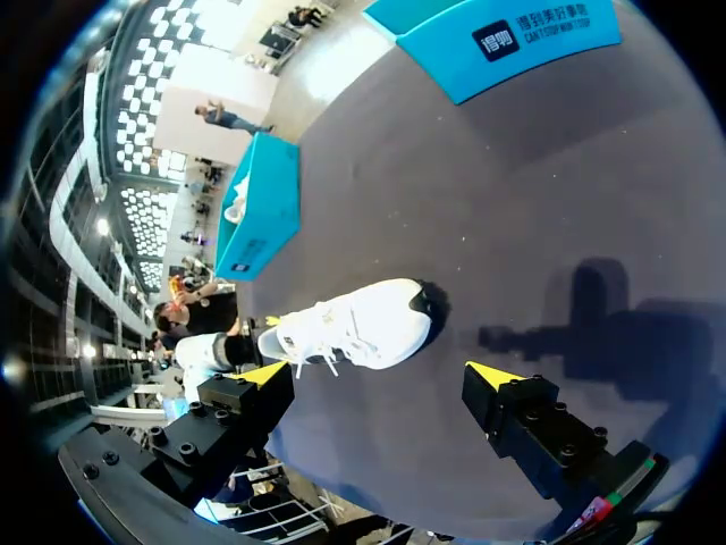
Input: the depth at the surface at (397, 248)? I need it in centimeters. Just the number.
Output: 32.6
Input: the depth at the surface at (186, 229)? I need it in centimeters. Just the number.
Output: 569.3
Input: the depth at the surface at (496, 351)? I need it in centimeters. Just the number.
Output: 22.4
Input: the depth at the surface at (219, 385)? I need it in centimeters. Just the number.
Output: 6.5
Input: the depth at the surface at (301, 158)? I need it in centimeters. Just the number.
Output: 57.7
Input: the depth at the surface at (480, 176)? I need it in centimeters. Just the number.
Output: 24.8
